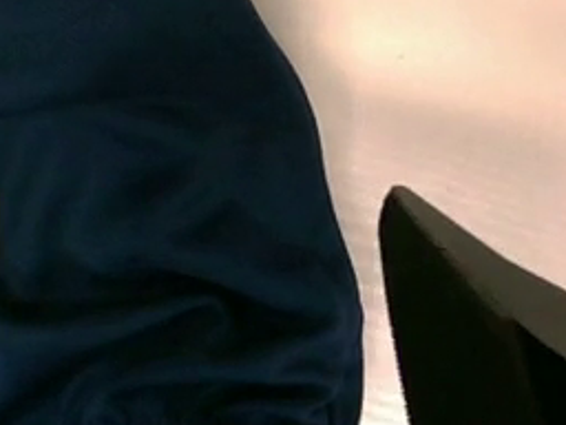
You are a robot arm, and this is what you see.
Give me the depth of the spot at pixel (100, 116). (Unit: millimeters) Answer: 198
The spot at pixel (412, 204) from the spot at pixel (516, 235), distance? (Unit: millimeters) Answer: 102
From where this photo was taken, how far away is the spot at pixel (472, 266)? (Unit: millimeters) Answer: 108
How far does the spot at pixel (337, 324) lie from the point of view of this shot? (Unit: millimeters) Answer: 211
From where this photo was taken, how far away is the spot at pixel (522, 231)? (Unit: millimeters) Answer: 229
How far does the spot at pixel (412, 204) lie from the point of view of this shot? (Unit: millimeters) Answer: 136
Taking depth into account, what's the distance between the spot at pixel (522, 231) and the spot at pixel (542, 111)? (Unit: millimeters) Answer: 31
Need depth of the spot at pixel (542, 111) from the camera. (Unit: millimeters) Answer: 221
